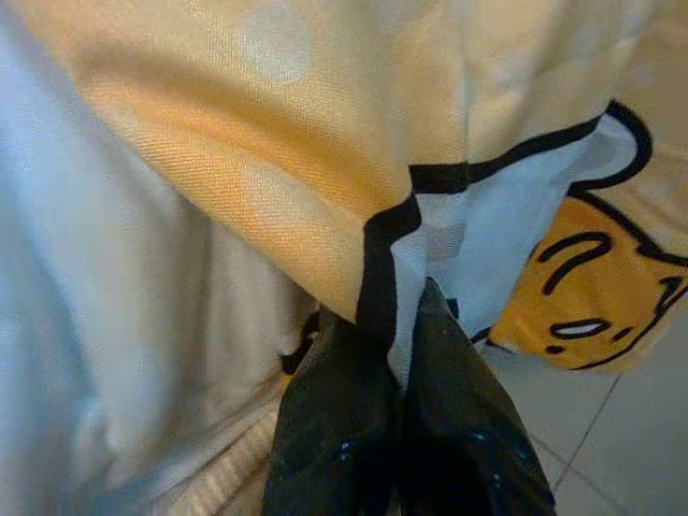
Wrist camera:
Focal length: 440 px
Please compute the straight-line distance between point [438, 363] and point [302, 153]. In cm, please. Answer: about 3.5 cm
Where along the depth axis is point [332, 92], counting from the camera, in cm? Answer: about 6.0 cm
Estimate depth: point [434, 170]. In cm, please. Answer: about 8.5 cm
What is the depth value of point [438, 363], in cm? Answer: about 6.3 cm
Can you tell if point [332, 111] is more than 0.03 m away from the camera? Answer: yep
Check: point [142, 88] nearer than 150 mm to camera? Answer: yep
